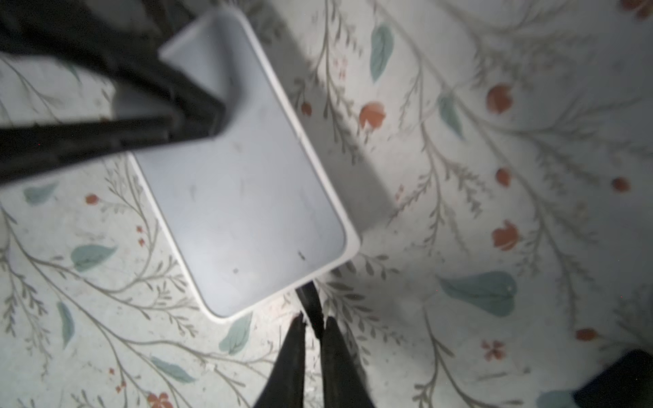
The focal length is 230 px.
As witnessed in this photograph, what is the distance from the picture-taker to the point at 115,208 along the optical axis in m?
0.126

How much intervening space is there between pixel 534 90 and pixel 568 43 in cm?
2.0

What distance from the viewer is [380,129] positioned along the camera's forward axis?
105mm

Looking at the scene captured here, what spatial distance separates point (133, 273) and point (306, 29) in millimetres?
150

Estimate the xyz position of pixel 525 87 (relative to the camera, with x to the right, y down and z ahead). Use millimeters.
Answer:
(89, -44, 96)

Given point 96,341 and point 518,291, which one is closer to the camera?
point 518,291

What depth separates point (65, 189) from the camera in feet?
0.424

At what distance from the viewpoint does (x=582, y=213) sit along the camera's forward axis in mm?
97

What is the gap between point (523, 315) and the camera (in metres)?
0.102

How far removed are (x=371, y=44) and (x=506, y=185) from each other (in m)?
0.083

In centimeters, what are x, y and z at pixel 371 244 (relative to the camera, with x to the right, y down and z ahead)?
(2.7, 2.0, 10.9)

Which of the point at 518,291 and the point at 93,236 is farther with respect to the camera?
the point at 93,236

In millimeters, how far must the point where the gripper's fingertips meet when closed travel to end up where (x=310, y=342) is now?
29

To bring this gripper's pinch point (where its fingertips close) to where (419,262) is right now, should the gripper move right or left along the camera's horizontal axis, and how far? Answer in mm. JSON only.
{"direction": "right", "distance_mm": 50}

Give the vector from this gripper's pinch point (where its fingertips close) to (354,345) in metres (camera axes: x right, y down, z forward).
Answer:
(0.014, -0.005, -0.018)

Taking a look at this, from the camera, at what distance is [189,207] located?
0.095 m

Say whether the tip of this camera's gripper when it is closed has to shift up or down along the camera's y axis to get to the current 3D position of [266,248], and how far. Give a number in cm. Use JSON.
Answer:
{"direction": "up", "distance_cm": 3.2}

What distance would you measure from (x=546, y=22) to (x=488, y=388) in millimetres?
151

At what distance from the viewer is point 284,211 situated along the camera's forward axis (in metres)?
0.089

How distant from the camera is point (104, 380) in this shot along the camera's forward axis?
0.135 m

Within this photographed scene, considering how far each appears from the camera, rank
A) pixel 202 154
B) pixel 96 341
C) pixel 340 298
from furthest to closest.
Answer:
pixel 96 341 → pixel 340 298 → pixel 202 154

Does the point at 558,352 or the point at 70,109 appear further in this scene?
the point at 70,109

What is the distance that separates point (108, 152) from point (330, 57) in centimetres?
9.2

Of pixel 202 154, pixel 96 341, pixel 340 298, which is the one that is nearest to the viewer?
pixel 202 154

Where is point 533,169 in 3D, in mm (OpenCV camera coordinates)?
(94, -12, 98)

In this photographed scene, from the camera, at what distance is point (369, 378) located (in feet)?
0.213

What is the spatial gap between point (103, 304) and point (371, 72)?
185mm
